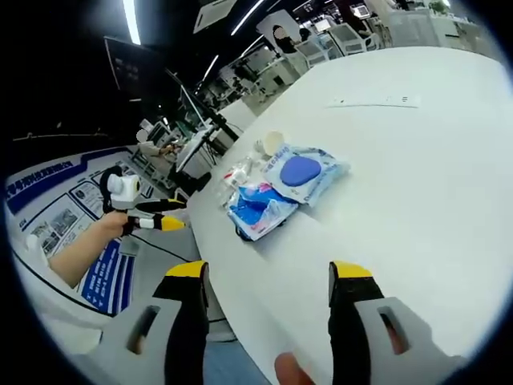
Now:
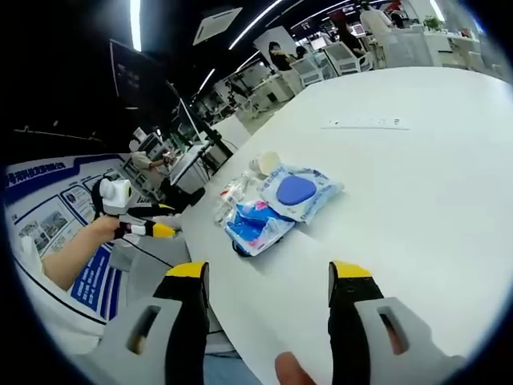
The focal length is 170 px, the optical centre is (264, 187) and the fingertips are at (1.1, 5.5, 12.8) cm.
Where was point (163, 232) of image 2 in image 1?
[171, 225]
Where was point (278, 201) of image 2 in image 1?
[282, 182]
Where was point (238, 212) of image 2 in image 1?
[240, 194]
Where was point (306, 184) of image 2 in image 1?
[311, 164]
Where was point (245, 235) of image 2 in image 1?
[248, 219]
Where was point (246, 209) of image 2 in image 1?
[249, 192]
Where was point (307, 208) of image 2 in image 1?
[311, 189]
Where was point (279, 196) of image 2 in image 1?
[282, 177]
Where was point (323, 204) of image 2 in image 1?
[328, 184]
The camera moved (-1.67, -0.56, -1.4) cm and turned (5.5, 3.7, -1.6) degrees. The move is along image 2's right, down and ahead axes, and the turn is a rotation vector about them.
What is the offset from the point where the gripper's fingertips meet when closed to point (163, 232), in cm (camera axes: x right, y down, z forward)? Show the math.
Same point in image 1: (171, 225)
Lens distortion: too large to triangulate
Depth by eye ≈ 28.5 cm
Right of the camera ≈ -20.2 cm
Down from the camera ≈ 8.8 cm
Offset = (right, down, depth) − fingertips = (-20.2, 8.8, 28.5) − (1.1, 5.5, 12.8) = (-21.3, 3.3, 15.7) cm
Between the fingers? no
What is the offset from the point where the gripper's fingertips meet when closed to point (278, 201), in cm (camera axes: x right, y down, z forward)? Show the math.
Same point in image 1: (282, 182)
Lens distortion: small
With the camera's turn undone = (282, 182) rotated by (-5.5, -3.7, 1.6) degrees = (271, 199)
Parallax in x = 271 − 278 = -7 px, too small to triangulate
Depth by eye ≈ 37.2 cm
Right of the camera = (x − centre x) × depth ÷ focal length = (278 − 264) × 37.2 ÷ 170 = 3.1 cm
Down from the camera = (y − centre y) × depth ÷ focal length = (201 − 187) × 37.2 ÷ 170 = 3.1 cm
Offset = (right, down, depth) − fingertips = (3.1, 3.1, 37.2) − (1.1, 5.5, 12.8) = (2.0, -2.4, 24.4) cm
Between the fingers? no
